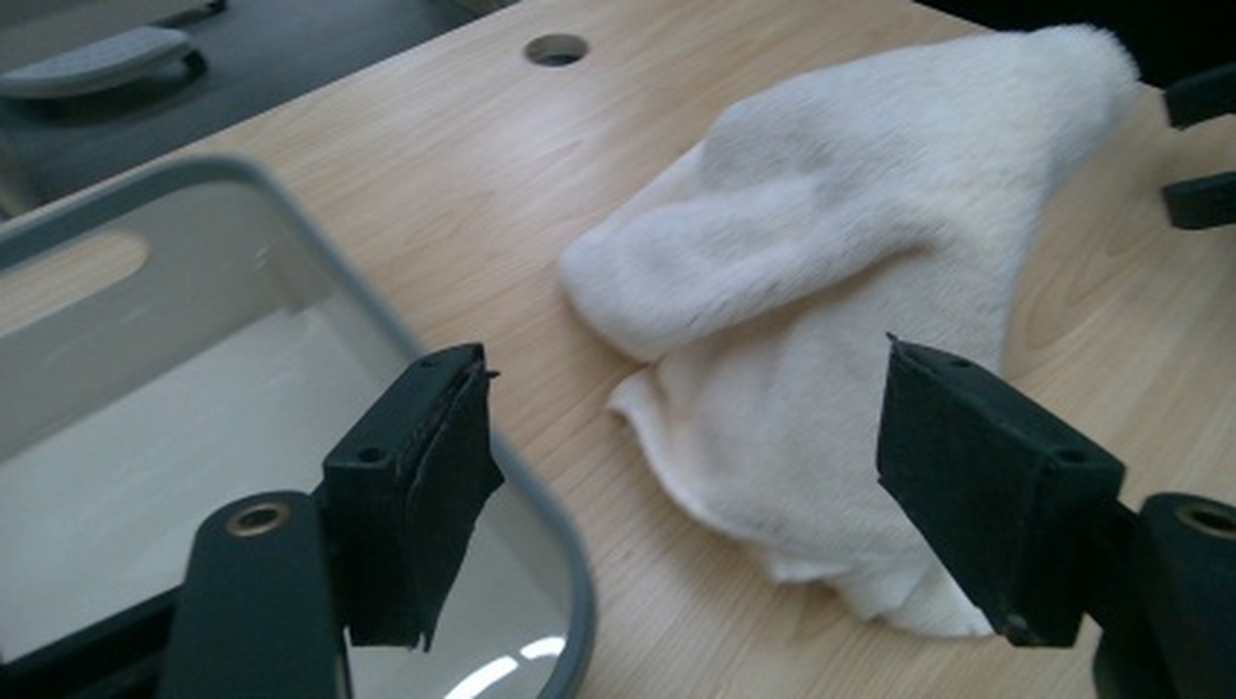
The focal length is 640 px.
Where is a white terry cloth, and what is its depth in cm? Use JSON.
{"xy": [829, 231], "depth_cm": 20.9}
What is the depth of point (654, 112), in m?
0.42
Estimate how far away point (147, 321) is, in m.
0.29
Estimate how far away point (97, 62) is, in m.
1.44
